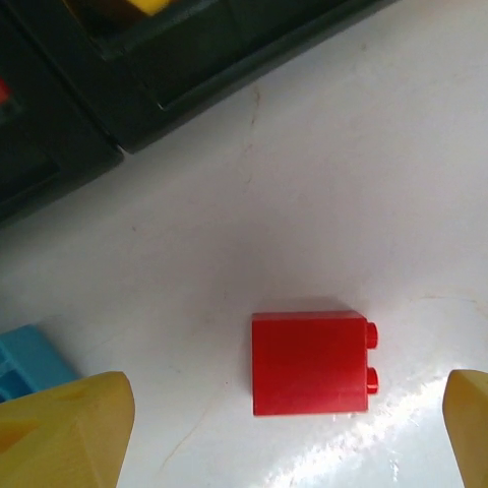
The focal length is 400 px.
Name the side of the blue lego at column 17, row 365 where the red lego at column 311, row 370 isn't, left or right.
Left.
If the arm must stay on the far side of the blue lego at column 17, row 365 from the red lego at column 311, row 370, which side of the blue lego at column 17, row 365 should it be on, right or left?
Left.
